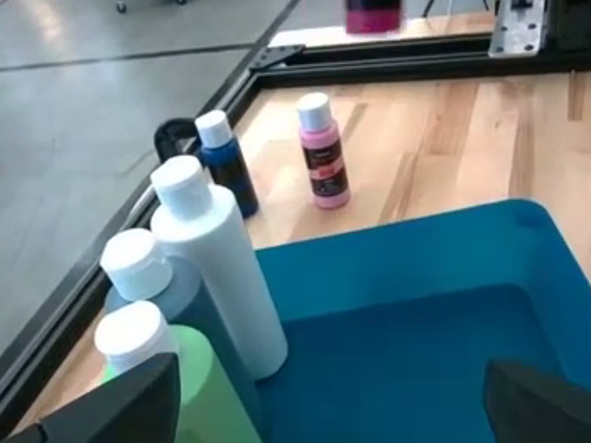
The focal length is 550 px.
The length of the pink bottle is what? I need it in cm. Answer in a sentence.
=> It comes to about 10.3 cm.
Give your best guess for how wide the pink bottle is. I need it in cm. Tell me briefly.
=> Just about 3.4 cm.
